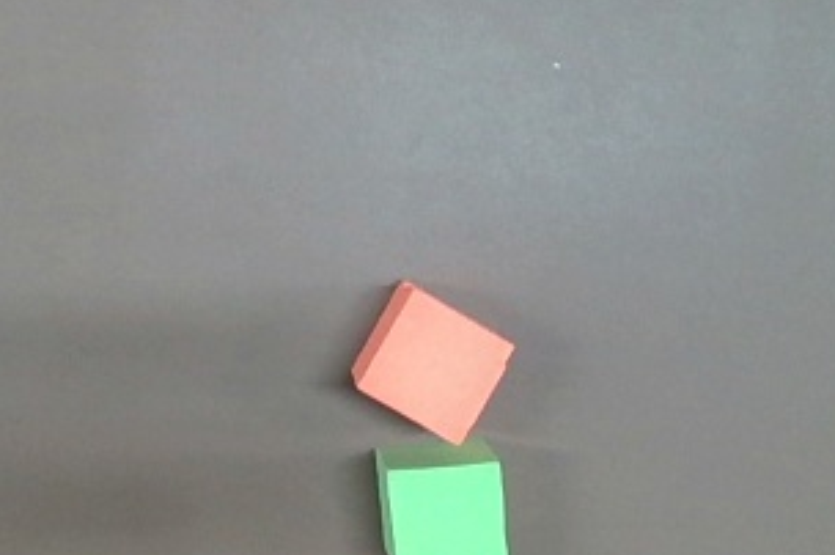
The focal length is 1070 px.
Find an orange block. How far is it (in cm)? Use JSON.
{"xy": [432, 364], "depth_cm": 53.5}
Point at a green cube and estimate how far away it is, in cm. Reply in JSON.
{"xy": [443, 515], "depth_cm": 54.8}
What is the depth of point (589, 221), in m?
0.578
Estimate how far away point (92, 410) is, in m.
0.609
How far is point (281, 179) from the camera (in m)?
0.582
